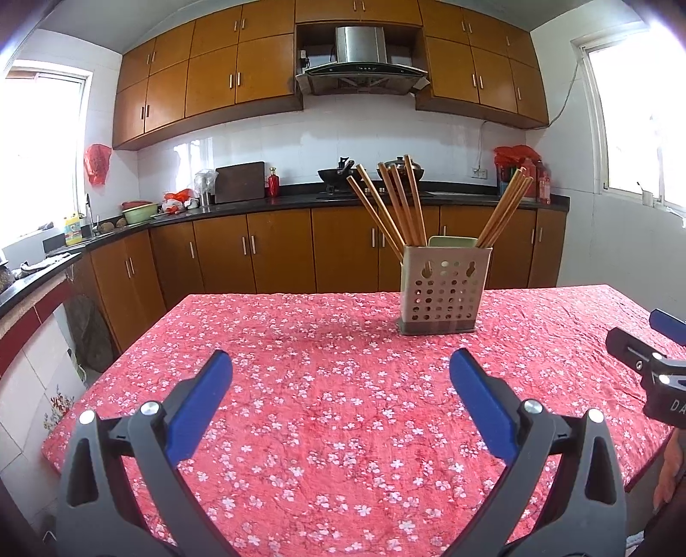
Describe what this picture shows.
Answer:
A gripper with blue pads reaches over a table with a red flowered cloth, where a beige holder with holes contains several long wooden sticks, in a kitchen with brown cabinets.
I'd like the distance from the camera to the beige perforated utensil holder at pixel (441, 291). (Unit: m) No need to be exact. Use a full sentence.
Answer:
The beige perforated utensil holder at pixel (441, 291) appears at a camera distance of 0.4 m.
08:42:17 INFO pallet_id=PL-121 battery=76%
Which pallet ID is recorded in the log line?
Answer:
PL-121
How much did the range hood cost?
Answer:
I can't tell its price from a photo.
